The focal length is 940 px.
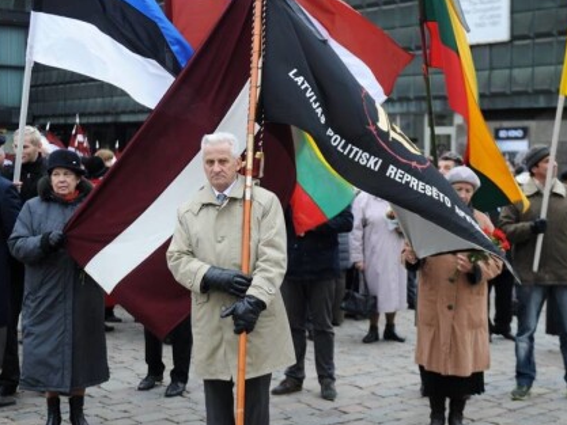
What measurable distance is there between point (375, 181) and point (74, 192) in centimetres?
235

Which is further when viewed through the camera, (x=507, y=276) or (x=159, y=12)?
(x=507, y=276)

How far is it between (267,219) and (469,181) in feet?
6.66

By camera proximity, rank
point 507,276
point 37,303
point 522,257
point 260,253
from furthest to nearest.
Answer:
point 507,276, point 522,257, point 37,303, point 260,253

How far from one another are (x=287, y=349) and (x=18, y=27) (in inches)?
1879

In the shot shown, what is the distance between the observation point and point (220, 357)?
539 cm

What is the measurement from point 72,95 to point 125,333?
138 feet

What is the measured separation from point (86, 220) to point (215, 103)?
109 centimetres

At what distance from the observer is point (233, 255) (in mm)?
5373

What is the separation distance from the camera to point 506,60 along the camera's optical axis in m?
31.3

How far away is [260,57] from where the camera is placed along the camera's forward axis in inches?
214

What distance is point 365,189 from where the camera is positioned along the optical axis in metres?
5.46

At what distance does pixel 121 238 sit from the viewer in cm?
585

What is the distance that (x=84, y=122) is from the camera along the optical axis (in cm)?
5019

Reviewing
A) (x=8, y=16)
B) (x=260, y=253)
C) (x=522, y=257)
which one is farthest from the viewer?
(x=8, y=16)

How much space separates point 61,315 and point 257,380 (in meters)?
1.74

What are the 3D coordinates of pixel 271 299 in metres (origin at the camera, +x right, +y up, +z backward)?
(-0.07, -0.48, -5.22)

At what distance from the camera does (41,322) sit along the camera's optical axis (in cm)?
651

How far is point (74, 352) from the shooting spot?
6476 millimetres

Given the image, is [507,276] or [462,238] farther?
[507,276]

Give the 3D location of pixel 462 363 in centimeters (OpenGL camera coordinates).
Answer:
(124, -104, -658)

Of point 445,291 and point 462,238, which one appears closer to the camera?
point 462,238

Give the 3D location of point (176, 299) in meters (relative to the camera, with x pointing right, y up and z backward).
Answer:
(-0.67, -0.55, -5.91)
